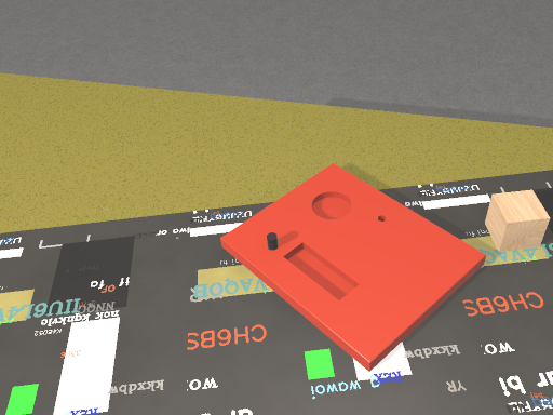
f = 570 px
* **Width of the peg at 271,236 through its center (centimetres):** 0.8
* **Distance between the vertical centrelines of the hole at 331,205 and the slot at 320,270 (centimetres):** 7.1
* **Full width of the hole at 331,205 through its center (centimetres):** 3.4
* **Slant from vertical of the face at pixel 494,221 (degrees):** 0
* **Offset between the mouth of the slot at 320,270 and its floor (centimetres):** 0.7
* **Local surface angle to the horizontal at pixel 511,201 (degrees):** 0
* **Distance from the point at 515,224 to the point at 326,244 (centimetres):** 14.2
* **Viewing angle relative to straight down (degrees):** 47
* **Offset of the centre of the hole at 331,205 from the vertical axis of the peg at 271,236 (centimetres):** 6.6
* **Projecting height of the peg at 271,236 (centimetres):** 1.2
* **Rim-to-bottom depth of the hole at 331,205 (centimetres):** 0.6
